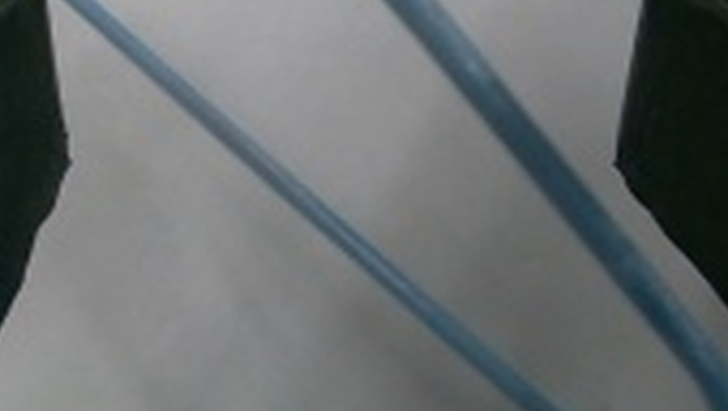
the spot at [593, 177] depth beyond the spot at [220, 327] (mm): 52
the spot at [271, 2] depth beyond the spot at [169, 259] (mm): 39
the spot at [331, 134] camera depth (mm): 229
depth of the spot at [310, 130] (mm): 227
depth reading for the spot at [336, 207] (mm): 221
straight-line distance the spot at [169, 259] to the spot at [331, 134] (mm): 53
